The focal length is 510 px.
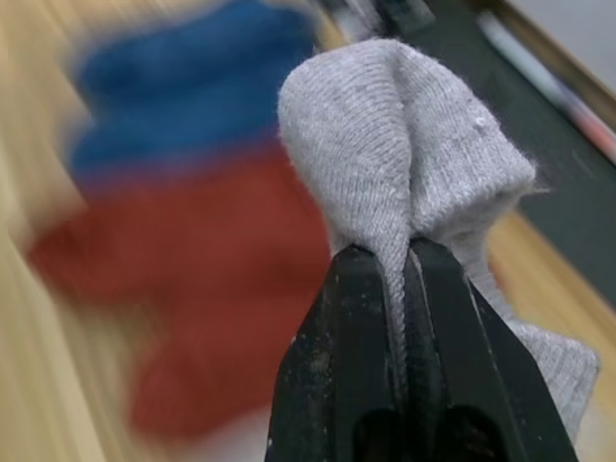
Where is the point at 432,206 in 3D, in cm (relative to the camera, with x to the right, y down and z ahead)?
(2.3, -0.4, 9.2)

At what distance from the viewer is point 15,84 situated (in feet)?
1.099

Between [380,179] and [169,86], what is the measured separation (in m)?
0.256

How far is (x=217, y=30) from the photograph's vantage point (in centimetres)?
33.4

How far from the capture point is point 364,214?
0.090 metres

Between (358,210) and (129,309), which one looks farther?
(129,309)

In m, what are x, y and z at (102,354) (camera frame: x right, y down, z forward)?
(-0.096, 0.058, 0.250)

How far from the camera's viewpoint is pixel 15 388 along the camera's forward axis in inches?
9.65

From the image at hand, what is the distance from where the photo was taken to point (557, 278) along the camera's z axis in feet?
0.850

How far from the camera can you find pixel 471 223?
0.097 metres

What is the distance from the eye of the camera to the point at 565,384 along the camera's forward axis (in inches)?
3.74

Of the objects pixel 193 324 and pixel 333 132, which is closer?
pixel 333 132

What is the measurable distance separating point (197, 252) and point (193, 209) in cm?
2.5

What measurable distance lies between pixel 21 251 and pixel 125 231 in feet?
0.195

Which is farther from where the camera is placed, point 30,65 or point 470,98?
point 30,65

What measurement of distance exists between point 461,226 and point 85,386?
0.692 ft

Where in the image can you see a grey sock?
[401, 142]

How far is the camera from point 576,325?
24.8 cm
